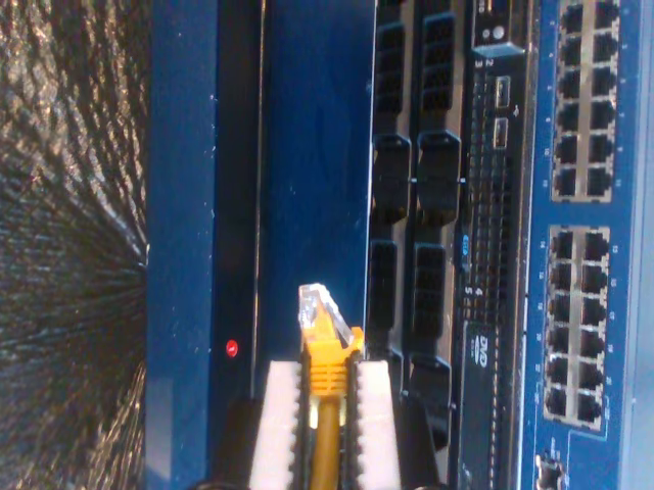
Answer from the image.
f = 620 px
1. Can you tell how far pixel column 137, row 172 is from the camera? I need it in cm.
34.4 cm
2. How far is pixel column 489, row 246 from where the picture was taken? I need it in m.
0.294 m
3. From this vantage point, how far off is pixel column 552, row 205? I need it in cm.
28.5 cm
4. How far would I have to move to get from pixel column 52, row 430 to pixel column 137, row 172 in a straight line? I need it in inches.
5.6 in
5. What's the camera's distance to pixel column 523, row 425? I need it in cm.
29.6 cm
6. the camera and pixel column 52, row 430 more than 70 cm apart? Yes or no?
No
